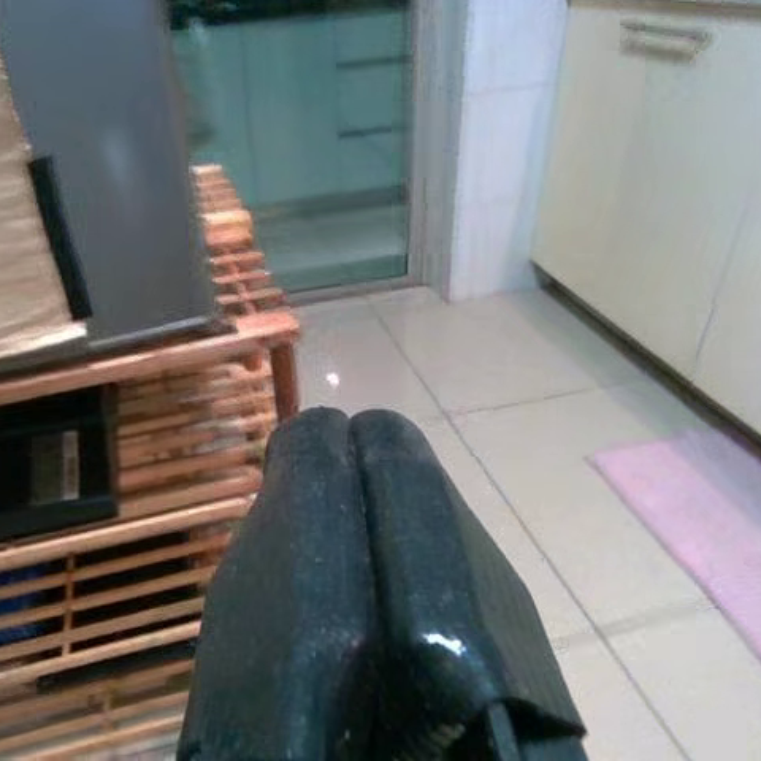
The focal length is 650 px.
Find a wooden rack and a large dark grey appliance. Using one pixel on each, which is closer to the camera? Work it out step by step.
Wooden rack: at (108, 590), depth ≈ 76.4 cm
Large dark grey appliance: at (87, 62), depth ≈ 37.5 cm
Depths: 37.5 < 76.4
Closer to the camera: large dark grey appliance
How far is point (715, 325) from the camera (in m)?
1.086
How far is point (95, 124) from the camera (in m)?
0.394
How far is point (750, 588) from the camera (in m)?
0.919
